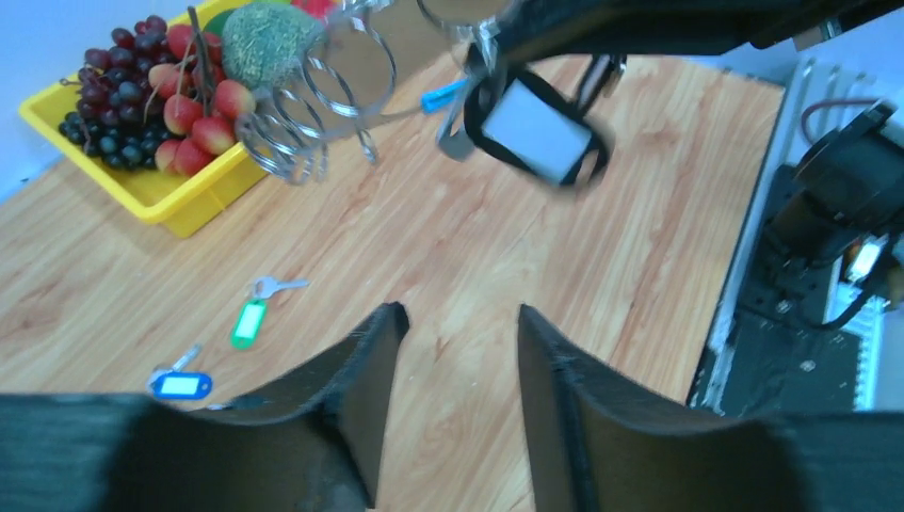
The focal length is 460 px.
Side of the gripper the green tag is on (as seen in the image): left
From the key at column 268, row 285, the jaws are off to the right as seen in the photo.
